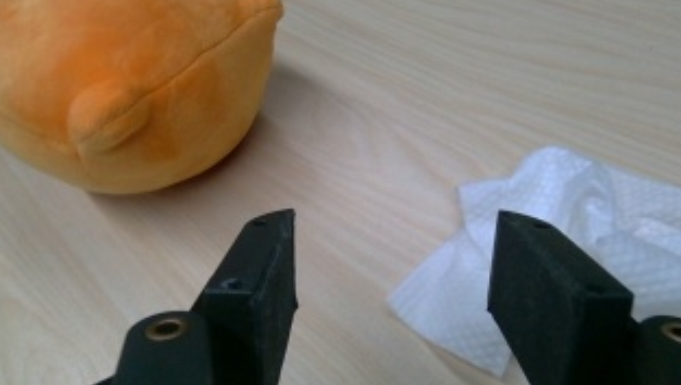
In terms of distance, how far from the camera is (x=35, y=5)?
0.18m

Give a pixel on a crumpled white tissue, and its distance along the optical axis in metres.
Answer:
(651, 255), 0.145 metres

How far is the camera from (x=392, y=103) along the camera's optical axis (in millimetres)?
257

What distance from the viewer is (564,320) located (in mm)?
71

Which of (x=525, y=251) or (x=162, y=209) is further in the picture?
(x=162, y=209)

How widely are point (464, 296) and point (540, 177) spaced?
0.193ft

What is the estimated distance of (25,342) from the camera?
199mm

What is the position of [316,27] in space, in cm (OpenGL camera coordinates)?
(-1.6, 10.9, -31.8)

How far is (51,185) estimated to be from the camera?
26.0 centimetres

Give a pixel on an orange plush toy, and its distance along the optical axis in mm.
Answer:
(107,70), 171 mm

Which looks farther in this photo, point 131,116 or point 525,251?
point 131,116

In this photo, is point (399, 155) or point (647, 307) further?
point (399, 155)

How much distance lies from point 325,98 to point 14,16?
0.475ft

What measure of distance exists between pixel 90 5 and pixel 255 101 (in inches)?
3.04

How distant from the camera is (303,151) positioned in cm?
24.6

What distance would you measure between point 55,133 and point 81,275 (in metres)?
0.07

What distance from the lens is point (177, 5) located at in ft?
0.61

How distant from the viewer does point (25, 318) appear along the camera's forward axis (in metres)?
0.21

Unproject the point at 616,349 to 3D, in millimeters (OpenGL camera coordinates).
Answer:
(41, -23, -69)
